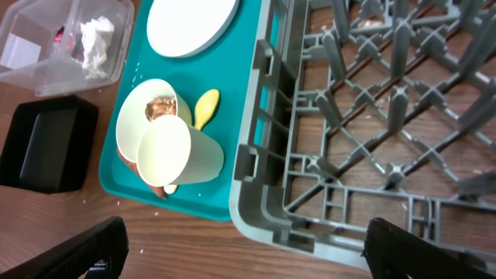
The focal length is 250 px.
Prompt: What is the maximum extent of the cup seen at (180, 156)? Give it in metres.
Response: 0.101 m

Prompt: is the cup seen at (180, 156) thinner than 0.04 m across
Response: no

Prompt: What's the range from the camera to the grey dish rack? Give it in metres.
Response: 0.190 m

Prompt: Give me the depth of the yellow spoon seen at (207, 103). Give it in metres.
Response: 0.347 m

